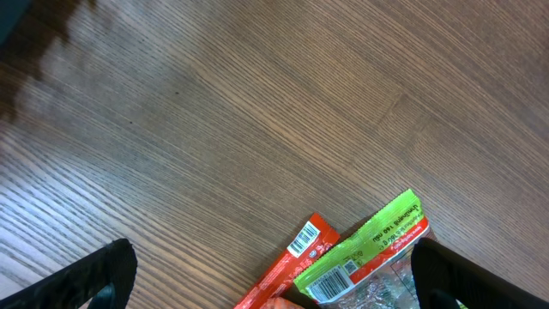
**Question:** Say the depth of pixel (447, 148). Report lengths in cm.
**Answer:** ~26.9 cm

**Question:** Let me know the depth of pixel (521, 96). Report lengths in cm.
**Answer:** ~27.0 cm

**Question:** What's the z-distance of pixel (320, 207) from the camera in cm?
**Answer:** ~26.3 cm

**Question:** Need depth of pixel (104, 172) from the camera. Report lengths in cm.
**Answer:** ~23.7 cm

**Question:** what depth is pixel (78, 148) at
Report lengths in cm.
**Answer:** ~23.2 cm

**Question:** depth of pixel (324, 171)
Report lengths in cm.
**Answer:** ~25.8 cm

